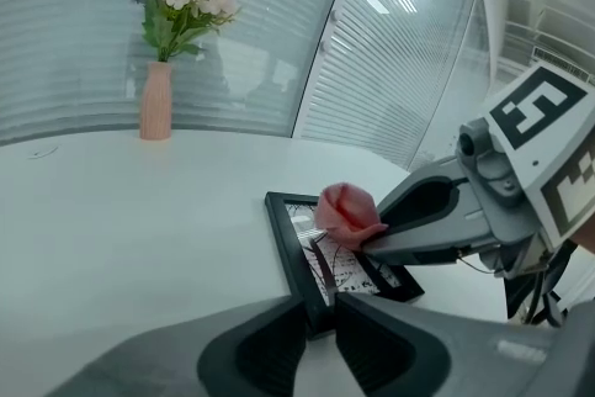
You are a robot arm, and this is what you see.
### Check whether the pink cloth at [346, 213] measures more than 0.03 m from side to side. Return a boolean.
true

